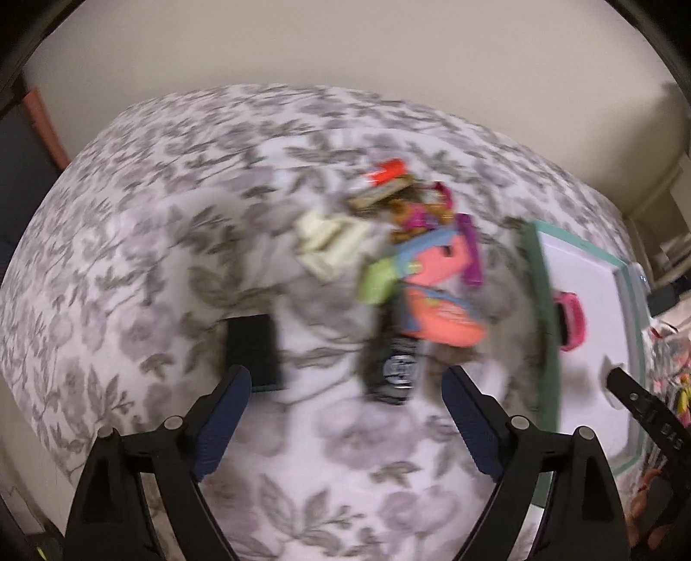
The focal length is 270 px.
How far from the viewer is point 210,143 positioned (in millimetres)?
290

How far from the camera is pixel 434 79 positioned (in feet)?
1.05

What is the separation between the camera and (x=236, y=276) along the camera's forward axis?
0.21 m

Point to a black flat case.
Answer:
(253, 352)

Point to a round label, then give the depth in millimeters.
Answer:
[395,367], 166 millimeters

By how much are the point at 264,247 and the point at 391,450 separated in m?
0.20

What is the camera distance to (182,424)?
0.07m

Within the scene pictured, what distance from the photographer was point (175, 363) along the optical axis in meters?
0.18

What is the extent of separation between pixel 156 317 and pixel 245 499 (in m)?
0.17

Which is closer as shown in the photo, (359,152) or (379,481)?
(379,481)

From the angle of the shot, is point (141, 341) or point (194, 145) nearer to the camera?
point (141, 341)

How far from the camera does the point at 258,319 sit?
0.574ft

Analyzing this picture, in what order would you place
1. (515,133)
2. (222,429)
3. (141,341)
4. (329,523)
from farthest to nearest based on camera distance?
(515,133) > (141,341) > (329,523) > (222,429)

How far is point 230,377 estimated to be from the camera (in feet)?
0.31

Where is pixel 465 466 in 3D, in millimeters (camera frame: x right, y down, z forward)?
(96, 134, 162)

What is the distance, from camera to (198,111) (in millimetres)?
332

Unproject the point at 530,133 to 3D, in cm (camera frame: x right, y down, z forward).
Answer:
(35.0, -30.7, 33.4)

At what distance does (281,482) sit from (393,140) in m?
0.38

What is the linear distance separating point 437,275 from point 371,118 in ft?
0.88
